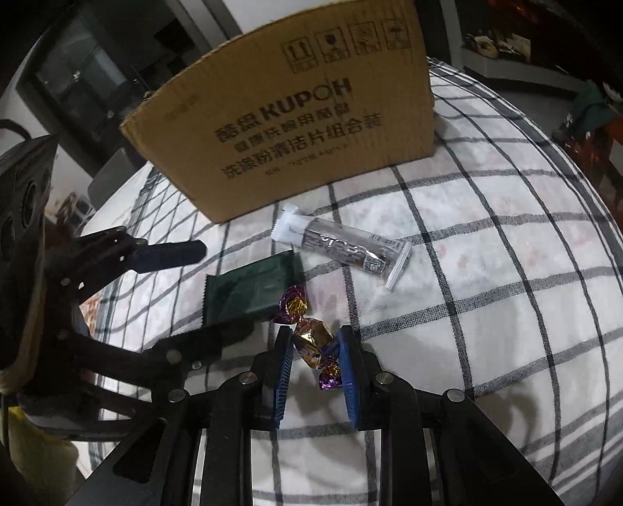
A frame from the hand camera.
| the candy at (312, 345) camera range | 0.110 metres. |
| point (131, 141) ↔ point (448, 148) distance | 0.283 metres. |
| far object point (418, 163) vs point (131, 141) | Point (418, 163). |
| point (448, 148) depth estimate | 0.185 metres. |
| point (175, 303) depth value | 0.215 metres. |
